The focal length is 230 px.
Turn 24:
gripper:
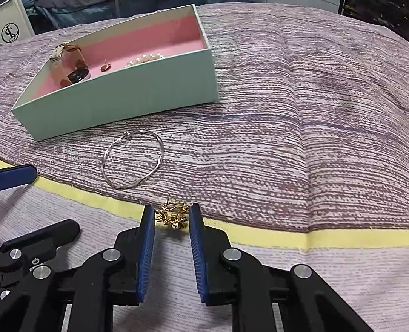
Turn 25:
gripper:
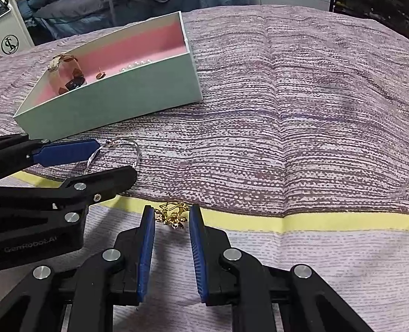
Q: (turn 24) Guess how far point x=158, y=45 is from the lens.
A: 272 millimetres.
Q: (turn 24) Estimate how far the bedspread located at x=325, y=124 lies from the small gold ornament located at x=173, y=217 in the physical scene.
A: 129 millimetres.
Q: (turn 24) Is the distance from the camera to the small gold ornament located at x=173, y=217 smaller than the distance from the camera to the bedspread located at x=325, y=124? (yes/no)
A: Yes.
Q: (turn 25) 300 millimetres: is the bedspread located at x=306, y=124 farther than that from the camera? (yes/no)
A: No.
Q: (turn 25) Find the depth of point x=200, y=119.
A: 192 millimetres.
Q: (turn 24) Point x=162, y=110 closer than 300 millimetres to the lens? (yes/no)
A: Yes.
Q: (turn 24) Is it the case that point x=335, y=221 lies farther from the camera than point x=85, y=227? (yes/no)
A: No.
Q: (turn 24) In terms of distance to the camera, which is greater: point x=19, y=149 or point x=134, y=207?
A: Point x=19, y=149.
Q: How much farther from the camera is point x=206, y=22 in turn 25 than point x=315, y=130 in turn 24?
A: 173 millimetres.
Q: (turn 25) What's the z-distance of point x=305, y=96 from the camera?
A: 189 millimetres.
